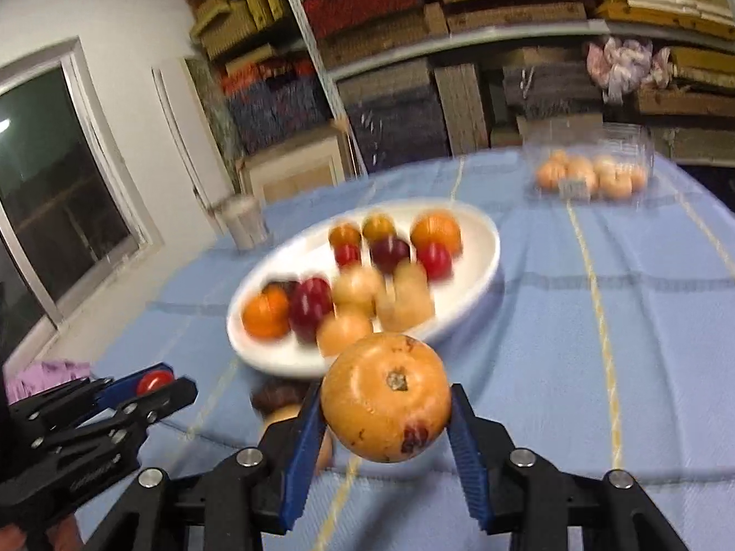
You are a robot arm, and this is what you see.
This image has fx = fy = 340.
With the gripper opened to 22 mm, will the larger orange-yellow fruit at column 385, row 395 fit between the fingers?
No.
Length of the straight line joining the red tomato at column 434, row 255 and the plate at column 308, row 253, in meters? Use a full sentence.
Measured in 3D, the distance from the red tomato at column 434, row 255 to the plate at column 308, row 253 is 0.177 m.
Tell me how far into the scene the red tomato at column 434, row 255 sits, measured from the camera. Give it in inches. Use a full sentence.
The depth of the red tomato at column 434, row 255 is 11.1 in.
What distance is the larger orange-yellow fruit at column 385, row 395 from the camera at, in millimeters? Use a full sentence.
The distance from the camera to the larger orange-yellow fruit at column 385, row 395 is 105 mm.
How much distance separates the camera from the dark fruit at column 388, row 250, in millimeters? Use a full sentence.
The estimated depth of the dark fruit at column 388, row 250 from the camera is 306 mm.
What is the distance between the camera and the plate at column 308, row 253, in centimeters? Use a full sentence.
The depth of the plate at column 308, row 253 is 39.7 cm.
